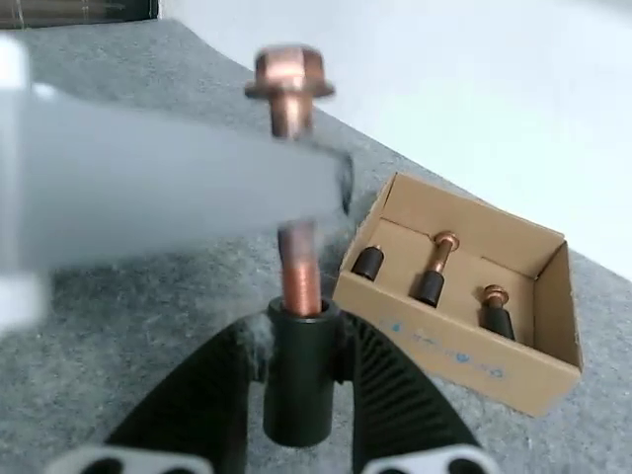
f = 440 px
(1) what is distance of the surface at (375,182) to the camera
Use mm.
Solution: The surface at (375,182) sits about 475 millimetres away.
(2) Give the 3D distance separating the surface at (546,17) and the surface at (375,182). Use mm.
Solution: Straight line: 212 millimetres.
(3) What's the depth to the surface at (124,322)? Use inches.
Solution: Depth: 10.9 inches.
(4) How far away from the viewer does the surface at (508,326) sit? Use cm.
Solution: Roughly 32.2 centimetres.
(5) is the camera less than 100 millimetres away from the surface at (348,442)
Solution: No.
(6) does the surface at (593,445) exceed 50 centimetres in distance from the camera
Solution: No.
